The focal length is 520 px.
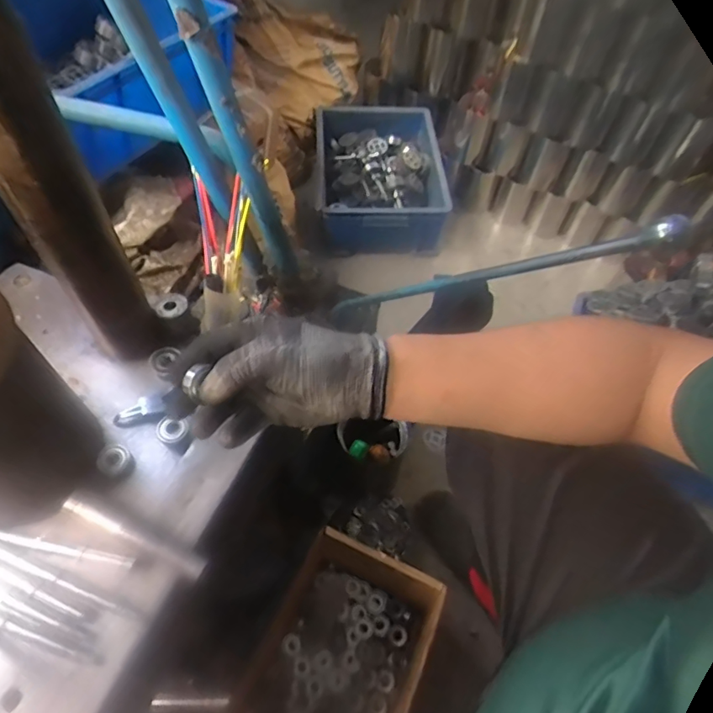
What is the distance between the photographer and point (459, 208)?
3.914ft

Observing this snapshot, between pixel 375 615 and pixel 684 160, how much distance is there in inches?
49.40

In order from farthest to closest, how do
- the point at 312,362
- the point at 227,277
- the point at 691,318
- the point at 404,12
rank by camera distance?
1. the point at 404,12
2. the point at 691,318
3. the point at 227,277
4. the point at 312,362

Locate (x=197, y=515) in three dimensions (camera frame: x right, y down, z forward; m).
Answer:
(-0.143, 0.143, 0.465)

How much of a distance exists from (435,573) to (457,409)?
524 mm

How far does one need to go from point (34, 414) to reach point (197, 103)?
1.130 ft

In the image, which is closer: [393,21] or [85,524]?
[85,524]

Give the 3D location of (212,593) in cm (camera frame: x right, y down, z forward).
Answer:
(-20.9, 34.3, 75.0)

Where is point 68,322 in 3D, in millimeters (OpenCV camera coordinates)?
(-321, -38, 577)

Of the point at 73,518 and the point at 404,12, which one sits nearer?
the point at 73,518

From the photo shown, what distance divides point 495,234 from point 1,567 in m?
1.126

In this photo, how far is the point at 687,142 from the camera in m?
1.172

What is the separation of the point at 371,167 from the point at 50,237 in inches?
35.14

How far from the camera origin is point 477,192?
1184mm

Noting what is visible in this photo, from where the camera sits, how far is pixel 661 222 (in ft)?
3.970

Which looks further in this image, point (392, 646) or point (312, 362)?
point (392, 646)

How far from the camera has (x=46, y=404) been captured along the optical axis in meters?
0.442

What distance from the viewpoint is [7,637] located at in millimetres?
404

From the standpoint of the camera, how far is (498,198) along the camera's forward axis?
3.965ft

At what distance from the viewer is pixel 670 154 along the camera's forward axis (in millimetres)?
1213

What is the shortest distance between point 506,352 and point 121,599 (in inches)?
14.51

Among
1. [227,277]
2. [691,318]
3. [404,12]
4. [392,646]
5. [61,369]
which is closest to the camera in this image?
[61,369]

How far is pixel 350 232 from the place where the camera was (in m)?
1.134
